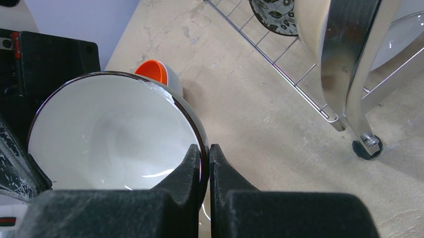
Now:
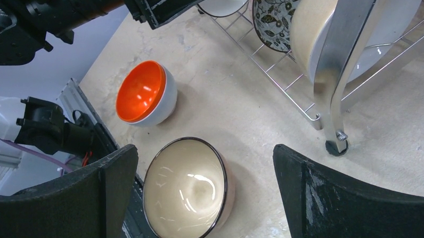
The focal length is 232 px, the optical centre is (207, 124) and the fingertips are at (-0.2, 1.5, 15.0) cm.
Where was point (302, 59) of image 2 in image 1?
[310, 44]
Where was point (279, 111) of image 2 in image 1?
[295, 106]
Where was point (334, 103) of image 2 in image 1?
[351, 99]
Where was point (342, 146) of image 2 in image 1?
[373, 149]
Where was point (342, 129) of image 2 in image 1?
[370, 131]
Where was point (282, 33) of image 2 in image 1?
[291, 12]
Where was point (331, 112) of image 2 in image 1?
[348, 112]
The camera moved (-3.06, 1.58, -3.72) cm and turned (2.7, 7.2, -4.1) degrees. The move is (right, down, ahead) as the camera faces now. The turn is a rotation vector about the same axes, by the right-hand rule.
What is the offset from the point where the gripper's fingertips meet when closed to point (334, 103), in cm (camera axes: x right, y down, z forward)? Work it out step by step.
Same point in image 1: (351, 99)
Lens distortion: small
With the camera's turn undone = (351, 99) rotated by (-2.7, -7.2, 4.1) degrees = (314, 120)
Disparity in x = 314 - 334 = -20 px
Pixels from centre = 314 - 207 = 107 px
Depth = (focal length * move right - pixels from centre * move ahead) / disparity = (232 * (-3.06) - 107 * (-3.72)) / (-20) = (-709.92 - (-398.04)) / (-20) = -311.88 / (-20) = 15.6 cm
Right of the camera = (x - centre x) * depth / focal length = (334 - 207) * 15.6 / 232 = 8.5 cm
Down from the camera = (y - centre y) * depth / focal length = (103 - 124) * 15.6 / 232 = -1.4 cm
From the fingertips = (right, down, depth) - fingertips = (8.5, -1.4, 15.6) - (-0.2, 1.5, 15.0) = (8.7, -2.9, 0.6) cm
If I closed now, would that point be between the fingertips? no
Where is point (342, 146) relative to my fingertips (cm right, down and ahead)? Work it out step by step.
Same point in image 1: (373, 149)
Lens distortion: small
With the camera's turn undone = (373, 149) rotated by (-2.7, -7.2, 4.1) degrees = (331, 168)
Disparity in y = 168 - 146 = 22 px
Pixels from centre = 168 - 124 = 44 px
Depth = (focal length * move down - pixels from centre * move ahead) / disparity = (232 * 1.58 - 44 * (-3.72)) / 22 = (366.56 - (-163.68)) / 22 = 530.24 / 22 = 24.1 cm
Right of the camera = (x - centre x) * depth / focal length = (342 - 207) * 24.1 / 232 = 14.0 cm
Down from the camera = (y - centre y) * depth / focal length = (146 - 124) * 24.1 / 232 = 2.3 cm
From the fingertips = (right, down, depth) - fingertips = (14.0, 2.3, 24.1) - (-0.2, 1.5, 15.0) = (14.2, 0.8, 9.1) cm
If I closed now, would that point be between the fingertips? no
